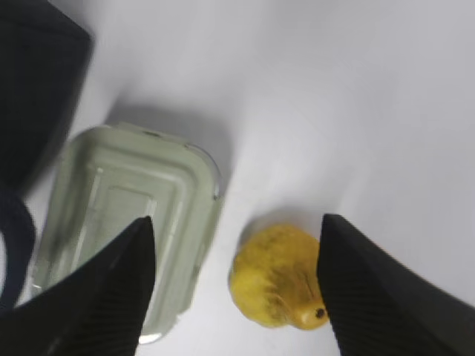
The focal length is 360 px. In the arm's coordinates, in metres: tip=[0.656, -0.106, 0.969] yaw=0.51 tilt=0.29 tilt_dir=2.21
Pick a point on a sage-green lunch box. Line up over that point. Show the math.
Sage-green lunch box: at (126, 216)
Where the gripper would land: (239, 165)
Error right in the picture ≈ -0.071 m
Error up in the picture ≈ -0.022 m
Picture right, in the arm's axes = (cos(yaw), sin(yaw)) = (cos(0.51), sin(0.51)) = (0.873, 0.488)
Picture up, in the arm's axes = (-sin(yaw), cos(yaw)) = (-0.488, 0.873)
Move = error right × picture right + error up × picture up = -0.071 × (0.873, 0.488) + (-0.022) × (-0.488, 0.873) = (-0.051, -0.054) m
New position = tip + move = (0.656, -0.106) + (-0.051, -0.054) = (0.605, -0.160) m
Distance to move = √((-0.051)² + (-0.054)²) = 0.074 m
Lined up already (within 0.02 m)? 0.074 ≥ 0.02, so no
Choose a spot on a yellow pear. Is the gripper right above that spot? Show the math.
Yellow pear: at (274, 277)
Where the gripper would land: (239, 165)
Error right in the picture ≈ 0.023 m
Error up in the picture ≈ -0.064 m
Picture right, in the arm's axes = (cos(yaw), sin(yaw)) = (cos(0.51), sin(0.51)) = (0.873, 0.488)
Picture up, in the arm's axes = (-sin(yaw), cos(yaw)) = (-0.488, 0.873)
Move = error right × picture right + error up × picture up = 0.023 × (0.873, 0.488) + (-0.064) × (-0.488, 0.873) = (0.051, -0.045) m
New position = tip + move = (0.656, -0.106) + (0.051, -0.045) = (0.707, -0.151) m
Distance to move = √(0.051² + (-0.045)²) = 0.068 m
Lined up (within 0.02 m)? 0.068 ≥ 0.02, so no
